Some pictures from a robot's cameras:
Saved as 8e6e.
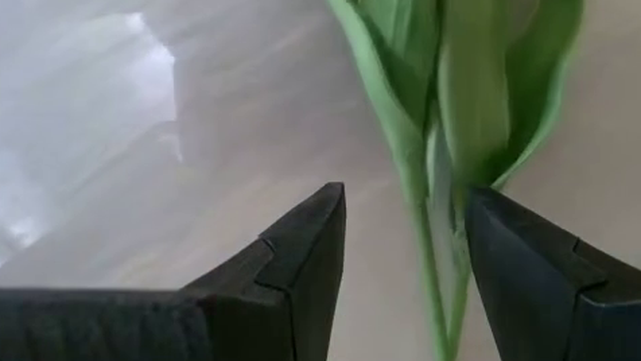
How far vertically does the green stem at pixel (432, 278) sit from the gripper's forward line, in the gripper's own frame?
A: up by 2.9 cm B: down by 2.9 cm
B
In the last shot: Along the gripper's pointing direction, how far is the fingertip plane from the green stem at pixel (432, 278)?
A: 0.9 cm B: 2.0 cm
A
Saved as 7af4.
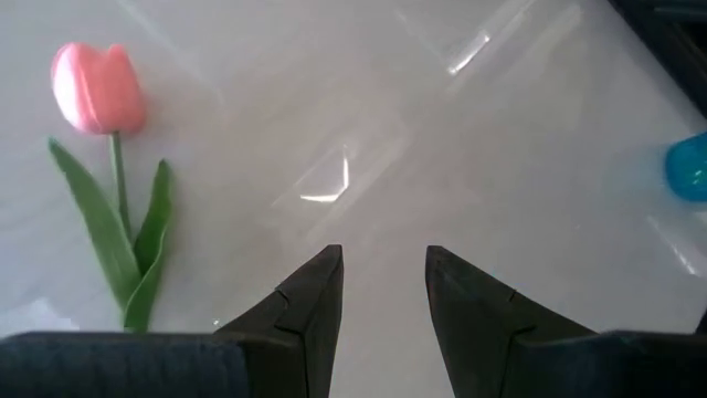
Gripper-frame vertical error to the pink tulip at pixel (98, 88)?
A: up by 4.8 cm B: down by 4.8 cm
A
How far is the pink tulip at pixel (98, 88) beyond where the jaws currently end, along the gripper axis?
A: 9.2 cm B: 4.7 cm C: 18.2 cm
A
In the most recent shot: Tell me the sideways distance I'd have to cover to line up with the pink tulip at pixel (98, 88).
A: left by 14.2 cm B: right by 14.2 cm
A
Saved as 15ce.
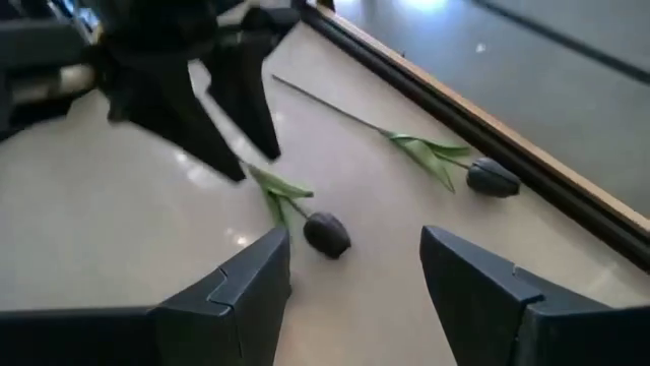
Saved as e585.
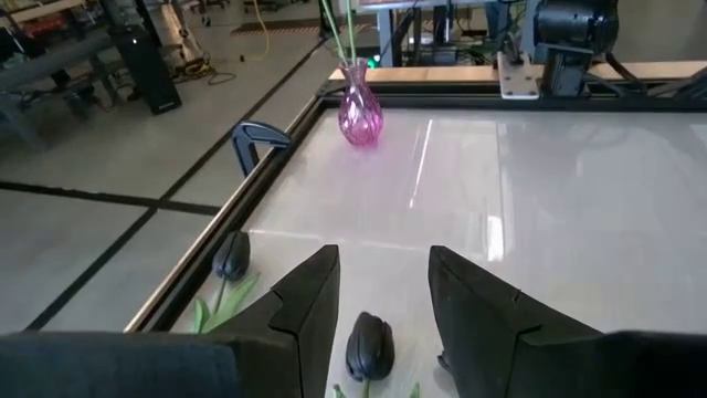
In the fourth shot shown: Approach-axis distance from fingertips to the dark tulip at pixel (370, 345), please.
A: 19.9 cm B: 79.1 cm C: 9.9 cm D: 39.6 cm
C
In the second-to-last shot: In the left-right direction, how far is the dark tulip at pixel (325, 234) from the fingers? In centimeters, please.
left by 1.6 cm
